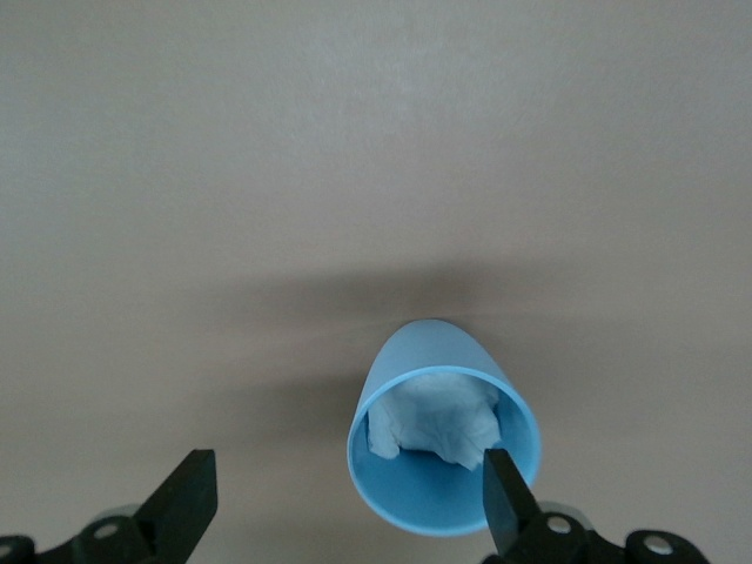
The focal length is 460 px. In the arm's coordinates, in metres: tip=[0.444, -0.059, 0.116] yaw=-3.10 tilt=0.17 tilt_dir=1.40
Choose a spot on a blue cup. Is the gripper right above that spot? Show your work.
Blue cup: pixel (424, 494)
Spot straight below the gripper: (357, 415)
Offset right in the image ≈ 0.030 m
Offset up in the image ≈ -0.051 m
Image right, in the arm's axes = (cos(yaw), sin(yaw)) = (cos(-3.10), sin(-3.10)) = (-0.999, -0.042)
Image up, in the arm's axes = (-sin(yaw), cos(yaw)) = (0.042, -0.999)
Move = offset right · image right + offset up · image up = 0.030 · (-0.999, -0.042) + (-0.051) · (0.042, -0.999) = (-0.032, 0.050) m
New position = tip + move = (0.444, -0.059) + (-0.032, 0.050) = (0.412, -0.009) m
Distance to move = √((-0.032)² + 0.050²) = 0.059 m
Lined up (within 0.02 m)? 0.059 ≥ 0.02, so no
